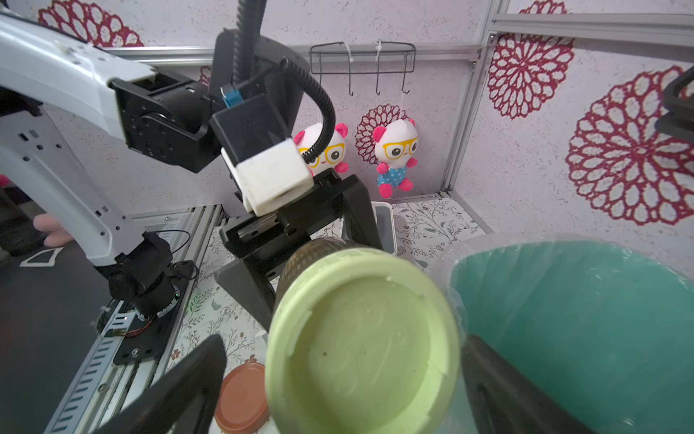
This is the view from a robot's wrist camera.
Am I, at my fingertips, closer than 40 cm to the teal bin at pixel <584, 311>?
yes
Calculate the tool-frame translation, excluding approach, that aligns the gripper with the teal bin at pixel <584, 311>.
right 24.5 cm and down 10.8 cm
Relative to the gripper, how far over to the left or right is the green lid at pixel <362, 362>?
right 0.6 cm
